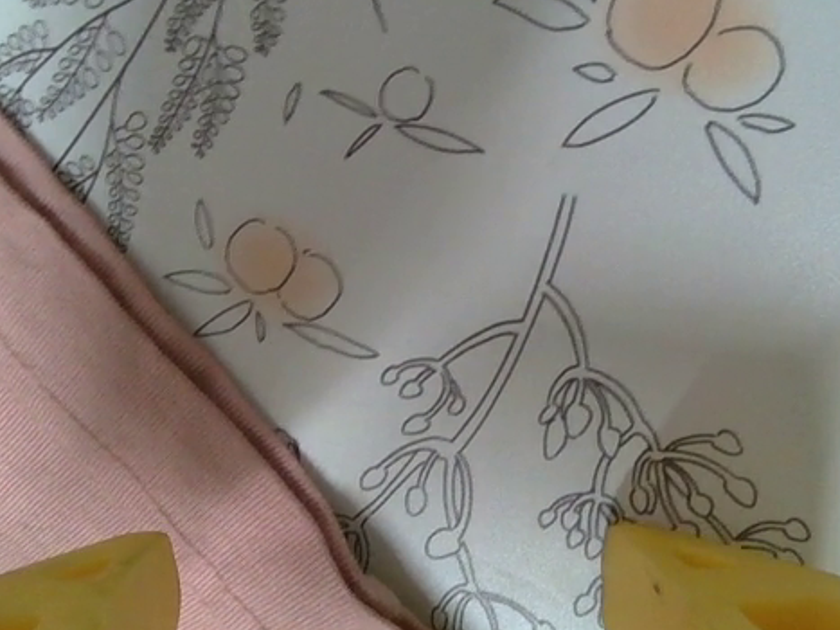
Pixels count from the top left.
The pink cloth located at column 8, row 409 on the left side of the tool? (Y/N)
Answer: Y.
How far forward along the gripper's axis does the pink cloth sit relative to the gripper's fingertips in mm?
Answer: 28 mm.
